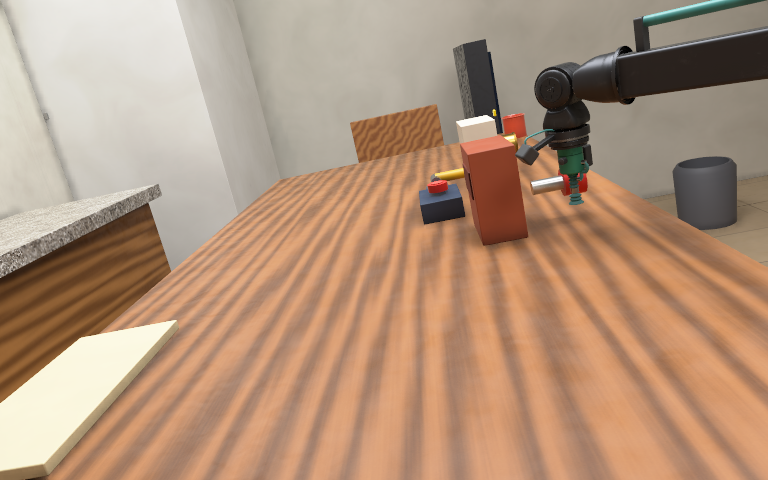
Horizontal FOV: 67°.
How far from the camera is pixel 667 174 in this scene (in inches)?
147.08

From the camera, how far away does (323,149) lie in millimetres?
3779

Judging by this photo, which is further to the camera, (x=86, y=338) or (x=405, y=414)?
(x=86, y=338)

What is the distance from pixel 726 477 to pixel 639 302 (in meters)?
0.303

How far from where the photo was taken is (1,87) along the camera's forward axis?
240.5cm

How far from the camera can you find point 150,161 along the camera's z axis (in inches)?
105.33

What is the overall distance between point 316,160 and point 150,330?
296.0 cm

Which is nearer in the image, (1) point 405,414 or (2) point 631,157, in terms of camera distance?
(1) point 405,414

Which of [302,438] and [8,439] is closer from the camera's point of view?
[302,438]

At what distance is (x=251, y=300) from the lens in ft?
3.293

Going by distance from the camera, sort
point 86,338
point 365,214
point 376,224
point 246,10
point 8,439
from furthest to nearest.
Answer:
point 246,10 > point 365,214 > point 376,224 > point 86,338 > point 8,439

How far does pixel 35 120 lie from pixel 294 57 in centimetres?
156.5

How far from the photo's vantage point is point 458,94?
11.966ft

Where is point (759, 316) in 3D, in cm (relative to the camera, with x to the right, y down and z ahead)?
(39.3, 8.0, 60.5)

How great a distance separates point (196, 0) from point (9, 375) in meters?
1.957

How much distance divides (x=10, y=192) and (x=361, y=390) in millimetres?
2290

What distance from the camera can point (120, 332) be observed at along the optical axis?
3.083 ft

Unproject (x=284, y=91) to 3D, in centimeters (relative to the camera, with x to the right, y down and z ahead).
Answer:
(-63.3, -94.5, 368.5)

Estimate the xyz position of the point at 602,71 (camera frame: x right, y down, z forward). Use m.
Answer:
(0.314, -0.242, 0.832)

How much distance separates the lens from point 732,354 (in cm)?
55.1

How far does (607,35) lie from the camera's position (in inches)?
138.37

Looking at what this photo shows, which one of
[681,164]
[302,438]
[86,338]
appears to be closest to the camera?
[302,438]

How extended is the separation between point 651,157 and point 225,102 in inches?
104.01
